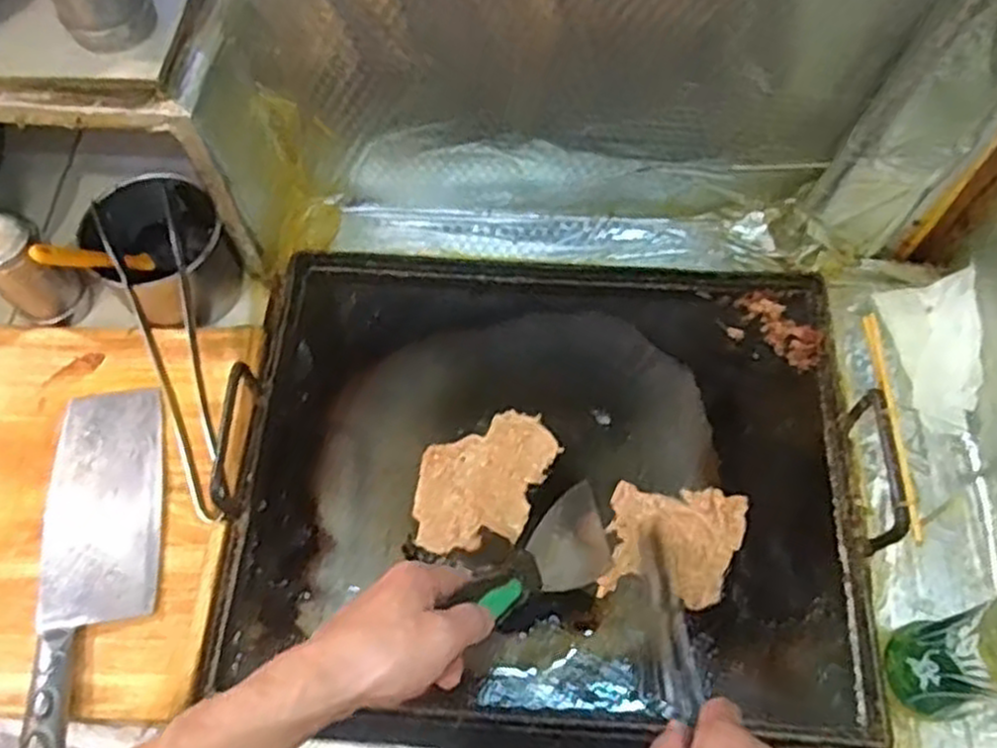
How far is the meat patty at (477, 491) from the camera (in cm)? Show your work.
Opposite edges: (423, 452), (561, 452)
True size ≈ 11.8 cm
Size in pixels = 561 - 423 = 138 px
Focal length ≈ 780 px
Distance from the camera = focal length × true size / size in pixels = 780 × 11.8 / 138 = 66.7 cm
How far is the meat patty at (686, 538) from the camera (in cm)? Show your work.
Opposite edges: (607, 527), (740, 547)
True size ≈ 11.0 cm
Size in pixels = √((740 - 607)² + (547 - 527)²) = 134 px
Distance from the camera = focal length × true size / size in pixels = 780 × 11.0 / 134 = 64.0 cm
